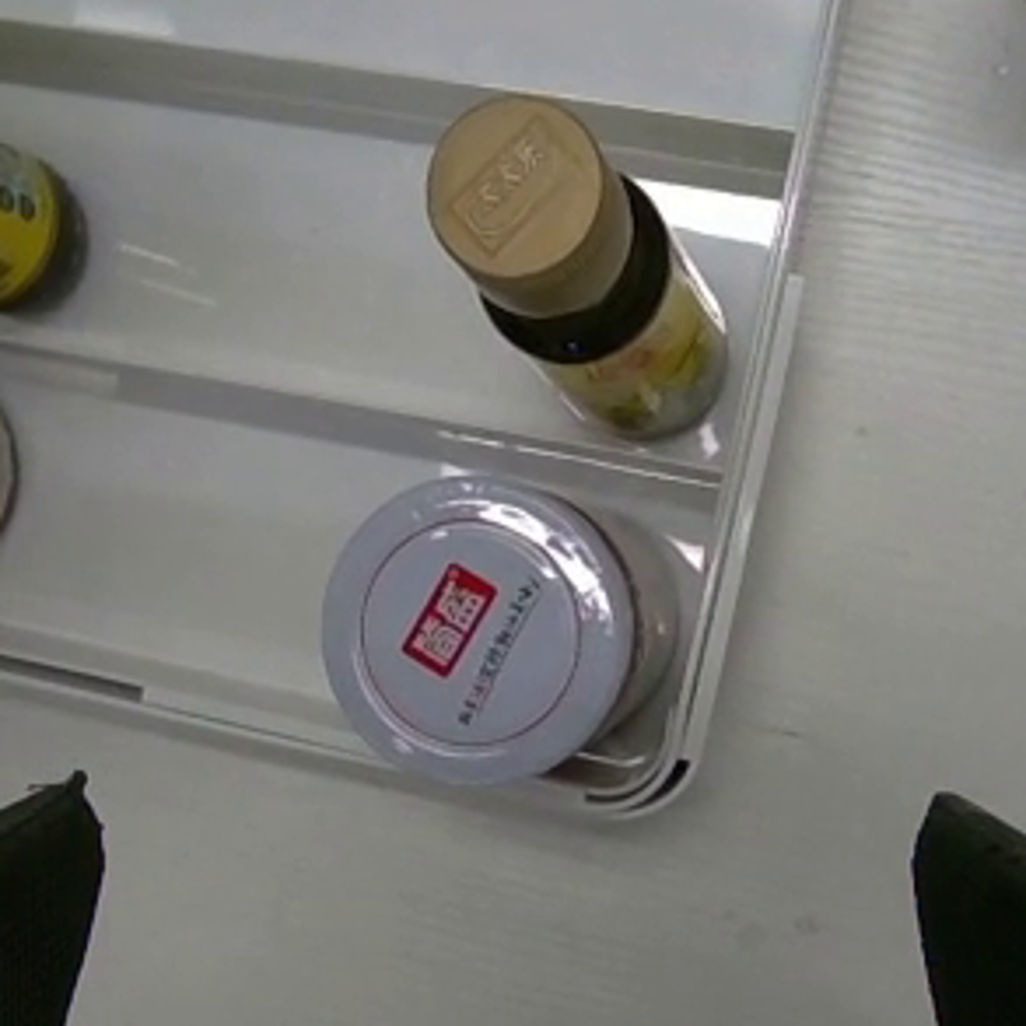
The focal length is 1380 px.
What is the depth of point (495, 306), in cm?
23.7
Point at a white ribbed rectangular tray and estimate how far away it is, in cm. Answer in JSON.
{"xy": [229, 15], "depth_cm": 36.6}
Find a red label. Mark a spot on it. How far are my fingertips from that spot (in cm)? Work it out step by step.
Where the fingertips would meet: at (502, 821), depth ~ 14.9 cm
Red label: at (463, 597), depth ~ 26.6 cm
Forward = object depth - fingertip depth = 26.6 - 14.9 = 11.7 cm
Right of the fingertips ~ -1.2 cm
Down from the fingertips ~ -3.0 cm
Total distance = sqrt(forward**2 + right**2 + down**2) = sqrt(11.7**2 + (-1.2)**2 + (-3.0)**2) = 12.1 cm
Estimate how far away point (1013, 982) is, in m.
0.117
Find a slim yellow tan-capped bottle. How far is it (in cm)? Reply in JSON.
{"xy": [586, 281], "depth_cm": 21.8}
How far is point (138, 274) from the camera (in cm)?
37.6
